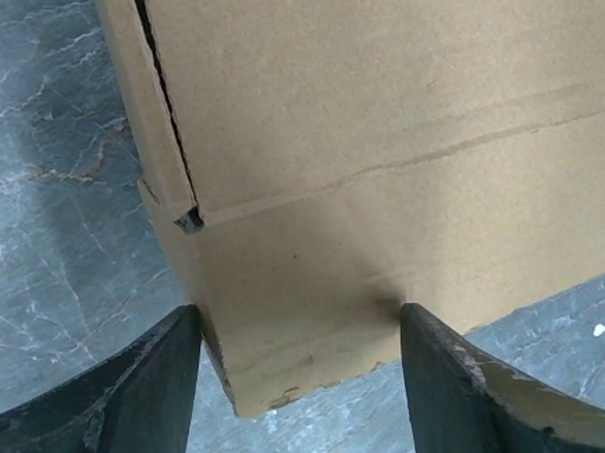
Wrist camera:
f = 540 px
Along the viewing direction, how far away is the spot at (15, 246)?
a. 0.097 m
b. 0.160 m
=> b
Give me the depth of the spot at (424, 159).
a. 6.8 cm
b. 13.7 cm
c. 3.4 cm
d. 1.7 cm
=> b
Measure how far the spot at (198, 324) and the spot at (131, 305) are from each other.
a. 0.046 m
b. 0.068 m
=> a
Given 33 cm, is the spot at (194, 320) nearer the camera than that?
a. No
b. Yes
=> b
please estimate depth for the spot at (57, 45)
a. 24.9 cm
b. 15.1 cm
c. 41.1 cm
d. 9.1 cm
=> b
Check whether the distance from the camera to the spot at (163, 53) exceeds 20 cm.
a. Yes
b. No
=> b
